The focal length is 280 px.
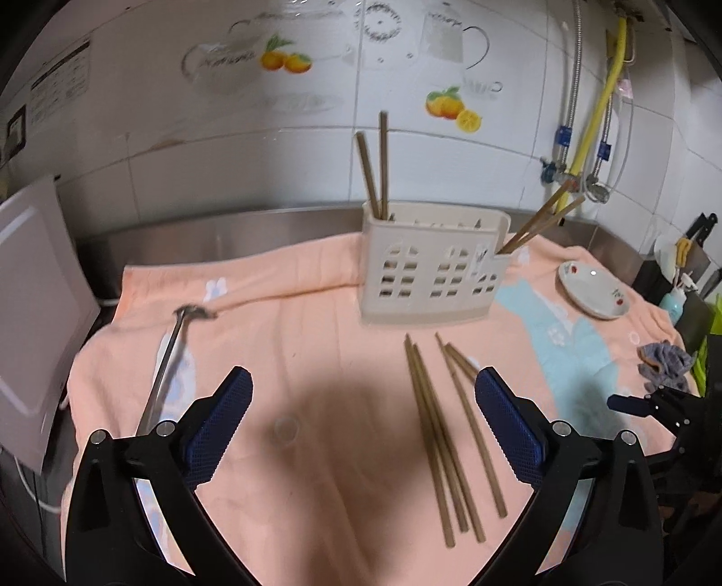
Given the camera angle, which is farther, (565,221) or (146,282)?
(565,221)

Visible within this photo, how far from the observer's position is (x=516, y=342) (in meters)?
0.339

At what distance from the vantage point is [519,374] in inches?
11.58

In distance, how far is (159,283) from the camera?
333mm

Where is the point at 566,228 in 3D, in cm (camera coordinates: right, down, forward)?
(45.3, -14.0, 48.8)

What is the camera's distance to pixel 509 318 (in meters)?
0.379

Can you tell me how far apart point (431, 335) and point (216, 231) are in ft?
1.039

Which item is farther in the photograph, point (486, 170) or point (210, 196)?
point (486, 170)

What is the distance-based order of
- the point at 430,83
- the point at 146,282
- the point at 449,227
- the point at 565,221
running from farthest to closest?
the point at 565,221
the point at 146,282
the point at 430,83
the point at 449,227

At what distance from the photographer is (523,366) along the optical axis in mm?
304

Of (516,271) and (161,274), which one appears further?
(516,271)

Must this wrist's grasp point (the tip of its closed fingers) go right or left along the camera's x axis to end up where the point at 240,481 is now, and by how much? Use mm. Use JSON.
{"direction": "left", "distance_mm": 104}

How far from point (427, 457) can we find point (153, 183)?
0.472 meters

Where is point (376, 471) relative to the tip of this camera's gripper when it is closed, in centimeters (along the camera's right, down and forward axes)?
(1.1, 11.9, 7.1)

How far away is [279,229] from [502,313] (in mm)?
348

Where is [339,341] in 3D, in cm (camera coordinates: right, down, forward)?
(-2.9, 5.9, 32.3)

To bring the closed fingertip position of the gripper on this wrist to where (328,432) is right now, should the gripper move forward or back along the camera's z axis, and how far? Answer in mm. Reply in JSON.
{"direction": "forward", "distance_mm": 98}

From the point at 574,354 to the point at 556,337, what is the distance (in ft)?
0.132

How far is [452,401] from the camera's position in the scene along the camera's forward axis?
264 mm

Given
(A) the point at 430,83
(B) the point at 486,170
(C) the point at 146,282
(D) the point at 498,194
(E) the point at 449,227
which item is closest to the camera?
(E) the point at 449,227

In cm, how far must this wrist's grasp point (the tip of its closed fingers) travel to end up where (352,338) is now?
19.9

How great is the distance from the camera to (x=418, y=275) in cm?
30.5

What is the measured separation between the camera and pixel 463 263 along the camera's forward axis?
11.84 inches

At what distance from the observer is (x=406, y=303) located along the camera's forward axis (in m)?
0.329

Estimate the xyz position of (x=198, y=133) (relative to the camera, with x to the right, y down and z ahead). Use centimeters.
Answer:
(-21.4, -20.5, 27.1)

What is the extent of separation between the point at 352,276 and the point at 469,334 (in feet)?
0.591

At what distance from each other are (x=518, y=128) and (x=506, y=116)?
35mm
